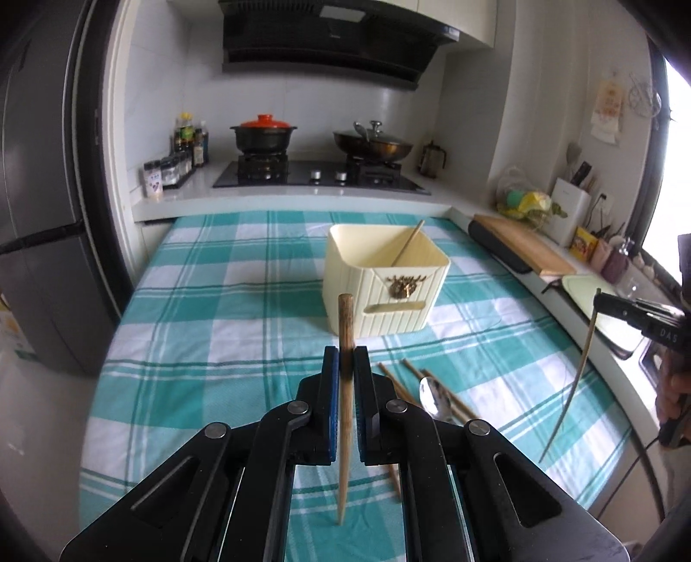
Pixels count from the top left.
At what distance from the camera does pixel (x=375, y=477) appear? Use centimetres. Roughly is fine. Roughly 23 centimetres.
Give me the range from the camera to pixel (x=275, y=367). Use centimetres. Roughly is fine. Roughly 33 centimetres.
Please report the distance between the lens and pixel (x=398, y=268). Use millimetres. Roughly 327 millimetres.
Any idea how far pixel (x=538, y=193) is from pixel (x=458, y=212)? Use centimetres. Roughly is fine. Roughly 34 centimetres.
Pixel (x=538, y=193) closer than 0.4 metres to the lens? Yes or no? No.
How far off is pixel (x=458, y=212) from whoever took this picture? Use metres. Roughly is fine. Roughly 0.81 metres.
